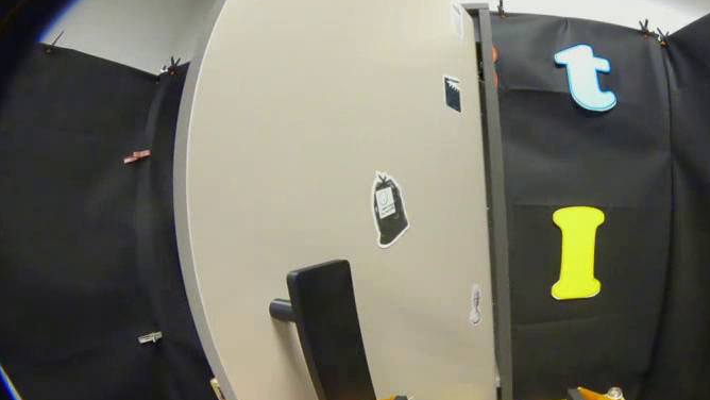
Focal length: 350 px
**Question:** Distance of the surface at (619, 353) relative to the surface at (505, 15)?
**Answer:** 130.0 cm

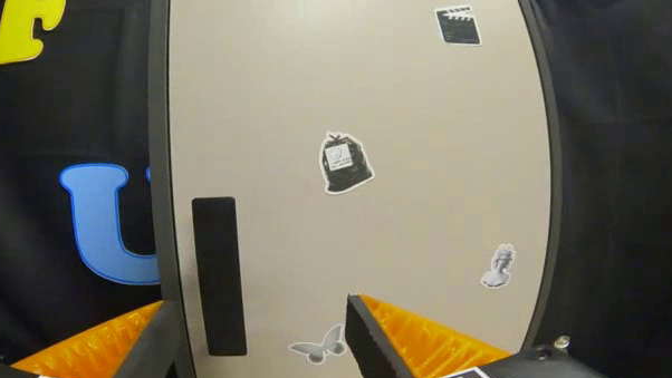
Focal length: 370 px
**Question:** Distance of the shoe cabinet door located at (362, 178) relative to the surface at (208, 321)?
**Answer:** 17.8 cm

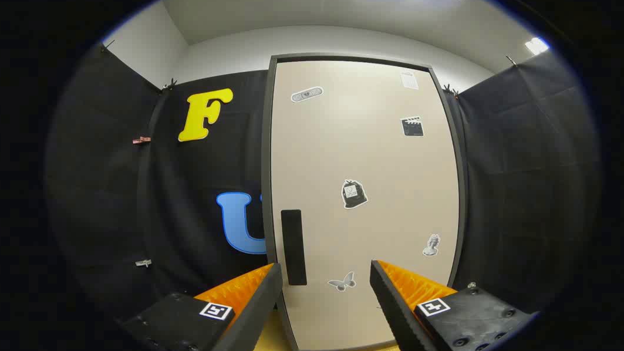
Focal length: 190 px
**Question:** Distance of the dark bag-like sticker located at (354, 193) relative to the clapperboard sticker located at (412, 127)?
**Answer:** 17.6 cm

